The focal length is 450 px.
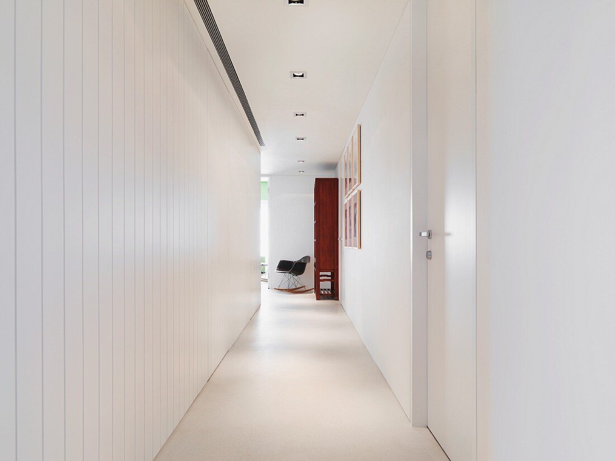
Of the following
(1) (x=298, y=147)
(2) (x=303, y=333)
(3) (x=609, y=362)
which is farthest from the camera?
(1) (x=298, y=147)

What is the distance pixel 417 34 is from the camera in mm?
2877

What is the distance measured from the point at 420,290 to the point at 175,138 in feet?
5.72

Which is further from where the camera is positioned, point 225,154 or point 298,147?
point 298,147

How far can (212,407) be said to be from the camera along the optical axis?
9.98ft

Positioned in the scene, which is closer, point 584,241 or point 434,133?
point 584,241

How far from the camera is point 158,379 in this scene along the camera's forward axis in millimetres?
2383

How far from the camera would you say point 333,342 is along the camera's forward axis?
5102mm

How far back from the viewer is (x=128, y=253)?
6.45ft

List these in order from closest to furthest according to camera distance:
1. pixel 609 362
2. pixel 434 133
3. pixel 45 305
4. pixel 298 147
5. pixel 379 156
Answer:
1. pixel 609 362
2. pixel 45 305
3. pixel 434 133
4. pixel 379 156
5. pixel 298 147

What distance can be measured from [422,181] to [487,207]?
1.03 m

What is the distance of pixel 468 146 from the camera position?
6.68ft

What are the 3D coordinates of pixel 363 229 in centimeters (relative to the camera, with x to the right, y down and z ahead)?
(66, -1, 538)

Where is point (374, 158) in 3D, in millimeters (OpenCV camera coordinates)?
(663, -705, 4469)

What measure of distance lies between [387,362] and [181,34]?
2836 mm

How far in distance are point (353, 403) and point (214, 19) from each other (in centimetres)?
290

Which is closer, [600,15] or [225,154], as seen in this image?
[600,15]

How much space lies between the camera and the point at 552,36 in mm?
1315

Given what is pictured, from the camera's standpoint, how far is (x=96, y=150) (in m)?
1.66

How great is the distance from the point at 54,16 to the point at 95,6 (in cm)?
33

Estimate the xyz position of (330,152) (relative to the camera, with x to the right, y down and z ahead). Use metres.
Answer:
(0.42, -1.41, 8.26)

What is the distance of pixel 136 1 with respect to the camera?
2092 mm

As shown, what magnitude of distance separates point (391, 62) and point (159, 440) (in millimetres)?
3096
